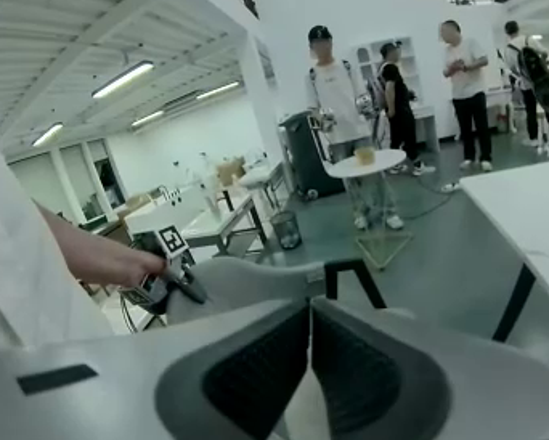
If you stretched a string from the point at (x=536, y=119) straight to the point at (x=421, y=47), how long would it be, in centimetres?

Somewhere around 209.2cm.

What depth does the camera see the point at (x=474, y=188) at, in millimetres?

I'd estimate 515mm.

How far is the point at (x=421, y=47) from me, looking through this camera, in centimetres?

276.5cm from the camera.

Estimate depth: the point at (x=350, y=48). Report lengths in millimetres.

Somewhere near 3021mm.

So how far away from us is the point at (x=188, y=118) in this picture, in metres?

Its depth is about 4.782m.

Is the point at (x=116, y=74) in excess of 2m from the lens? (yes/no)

yes

